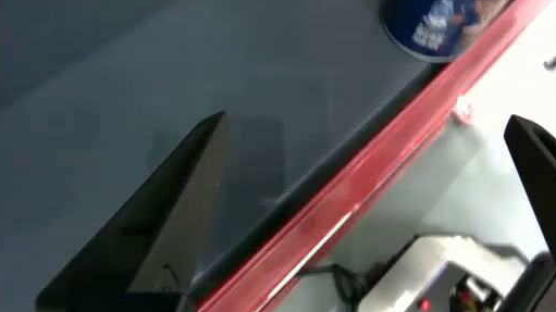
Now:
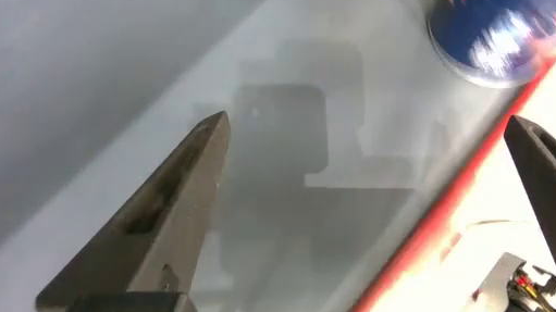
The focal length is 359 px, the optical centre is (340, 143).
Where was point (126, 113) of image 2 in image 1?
[122, 30]
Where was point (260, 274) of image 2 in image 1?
[230, 168]
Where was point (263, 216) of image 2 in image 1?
[237, 124]
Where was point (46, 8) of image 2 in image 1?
out of view
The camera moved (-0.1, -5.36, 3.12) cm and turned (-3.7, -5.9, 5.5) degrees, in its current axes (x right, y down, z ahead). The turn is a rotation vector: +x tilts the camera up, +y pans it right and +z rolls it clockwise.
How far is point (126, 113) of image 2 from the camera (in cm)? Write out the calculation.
In image 1: (122, 30)
Lens distortion: small
With the camera's turn undone = (122, 30) rotated by (3.7, 5.9, -5.5) degrees = (156, 30)
Shift in y = 30 − 113 = -83 px
Pixels from centre = 30 − 143 = -113 px
Depth = (focal length × move down − pixels from centre × move ahead) ÷ shift = (359 × (-5.36) − (-113) × 3.12) ÷ (-83) = (-1924.24 − (-352.56)) ÷ (-83) = -1571.68 ÷ (-83) = 18.9 cm
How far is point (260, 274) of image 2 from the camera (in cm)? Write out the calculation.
In image 1: (230, 168)
Lens distortion: small
With the camera's turn undone = (230, 168) rotated by (3.7, 5.9, -5.5) degrees = (271, 153)
Shift in y = 153 − 274 = -121 px
Pixels from centre = 153 − 143 = 10 px
Depth = (focal length × move down − pixels from centre × move ahead) ÷ shift = (359 × (-5.36) − 10 × 3.12) ÷ (-121) = (-1924.24 − 31.2) ÷ (-121) = -1955.44 ÷ (-121) = 16.2 cm
